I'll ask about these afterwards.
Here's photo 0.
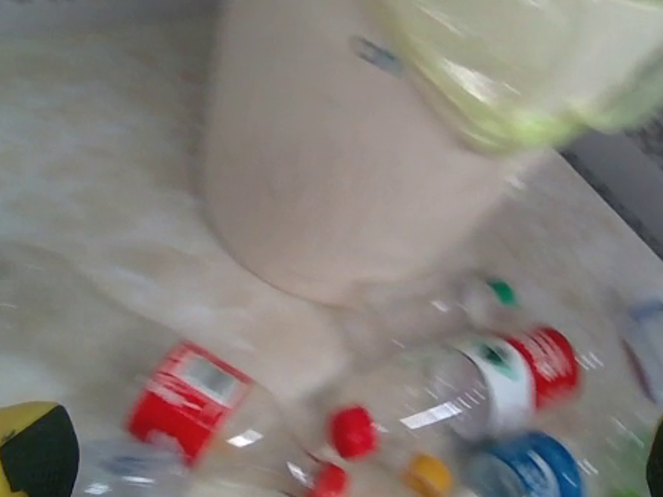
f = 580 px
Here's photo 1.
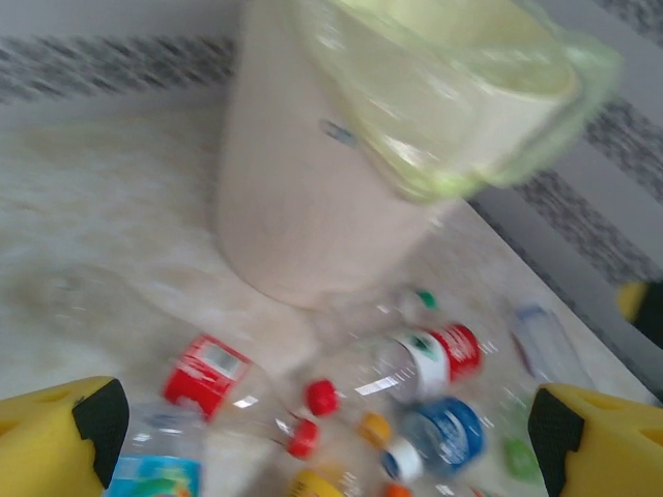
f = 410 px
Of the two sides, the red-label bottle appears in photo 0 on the left.
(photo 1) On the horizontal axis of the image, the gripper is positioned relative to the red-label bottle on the right.
